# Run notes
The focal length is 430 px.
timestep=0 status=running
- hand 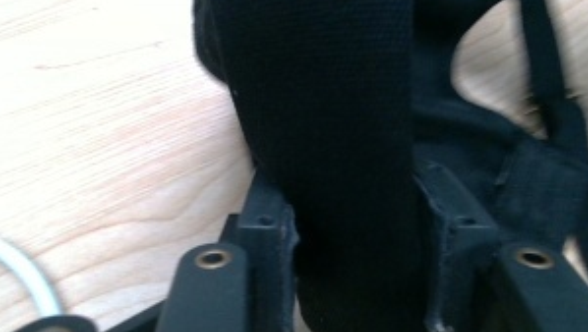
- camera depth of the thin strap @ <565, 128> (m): 0.19
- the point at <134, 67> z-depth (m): 0.21
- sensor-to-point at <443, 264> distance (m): 0.08
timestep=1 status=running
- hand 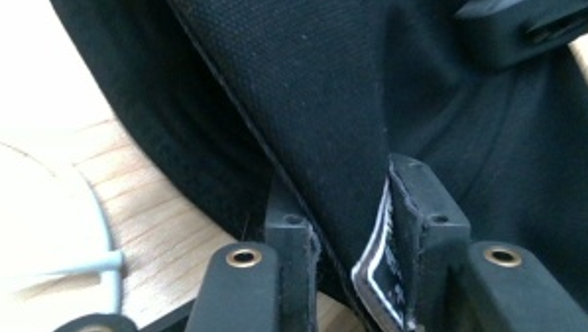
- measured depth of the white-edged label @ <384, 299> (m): 0.08
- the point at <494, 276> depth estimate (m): 0.06
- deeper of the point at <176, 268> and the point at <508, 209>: point at <508, 209>
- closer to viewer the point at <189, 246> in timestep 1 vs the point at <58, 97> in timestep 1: point at <189, 246> in timestep 1
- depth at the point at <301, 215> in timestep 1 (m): 0.08
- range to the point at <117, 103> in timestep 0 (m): 0.20
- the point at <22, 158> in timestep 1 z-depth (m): 0.15
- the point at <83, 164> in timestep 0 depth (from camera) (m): 0.18
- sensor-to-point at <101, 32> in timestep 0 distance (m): 0.22
